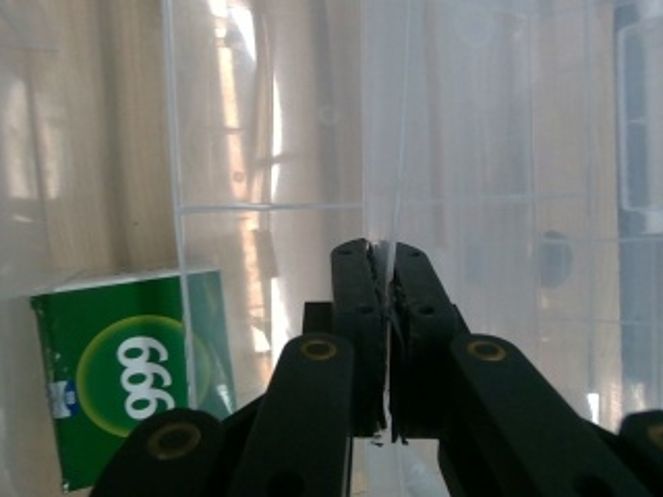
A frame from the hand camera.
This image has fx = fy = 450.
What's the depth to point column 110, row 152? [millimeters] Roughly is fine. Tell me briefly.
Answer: I'd say 256 mm.
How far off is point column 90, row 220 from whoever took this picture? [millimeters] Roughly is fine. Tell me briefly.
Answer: Roughly 254 mm from the viewpoint.
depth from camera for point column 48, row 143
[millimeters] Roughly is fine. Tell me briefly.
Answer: 245 mm or so.
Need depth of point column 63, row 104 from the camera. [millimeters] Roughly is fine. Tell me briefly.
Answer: It's about 247 mm away.
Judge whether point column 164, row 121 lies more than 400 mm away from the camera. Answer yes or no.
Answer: no
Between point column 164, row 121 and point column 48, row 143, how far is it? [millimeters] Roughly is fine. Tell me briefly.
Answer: I'd say 62 mm.
